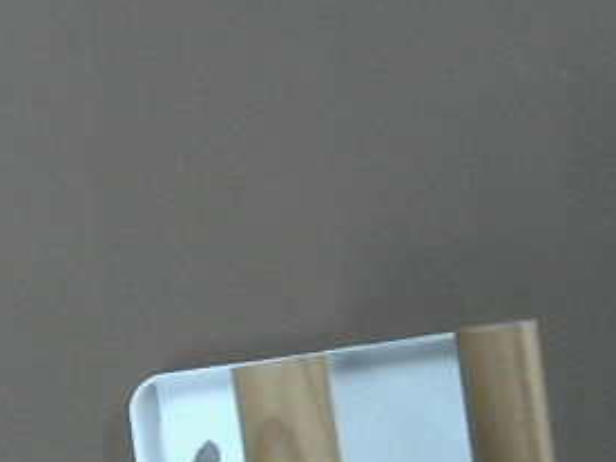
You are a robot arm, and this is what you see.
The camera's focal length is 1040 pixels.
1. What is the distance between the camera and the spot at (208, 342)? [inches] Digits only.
11.3
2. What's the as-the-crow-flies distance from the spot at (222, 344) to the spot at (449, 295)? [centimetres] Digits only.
6.5
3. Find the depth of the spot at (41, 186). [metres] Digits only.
0.289
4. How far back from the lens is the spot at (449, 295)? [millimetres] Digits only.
293
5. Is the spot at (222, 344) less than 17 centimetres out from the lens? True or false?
False
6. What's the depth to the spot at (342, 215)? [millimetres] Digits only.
294
